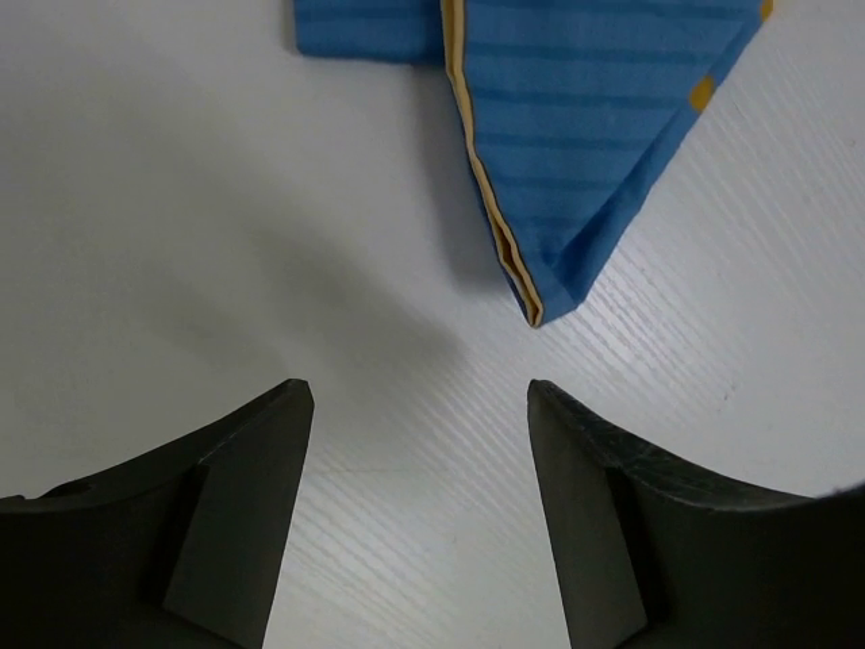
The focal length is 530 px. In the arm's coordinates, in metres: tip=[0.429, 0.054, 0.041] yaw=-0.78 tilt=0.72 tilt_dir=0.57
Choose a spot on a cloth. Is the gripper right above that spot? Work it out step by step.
Cloth: at (581, 95)
Spot straight below the gripper: (403, 367)
Gap right in the picture ≈ 0.047 m
Gap up in the picture ≈ 0.079 m
Picture right, in the arm's axes = (cos(yaw), sin(yaw)) = (cos(-0.78), sin(-0.78)) = (0.711, -0.703)
Picture up, in the arm's axes = (-sin(yaw), cos(yaw)) = (0.703, 0.711)
Move = gap right · picture right + gap up · picture up = 0.047 · (0.711, -0.703) + 0.079 · (0.703, 0.711) = (0.089, 0.023) m
New position = tip + move = (0.429, 0.054) + (0.089, 0.023) = (0.518, 0.077) m
Distance to move = √(0.089² + 0.023²) = 0.092 m
Lined up (within 0.02 m)? 0.092 ≥ 0.02, so no
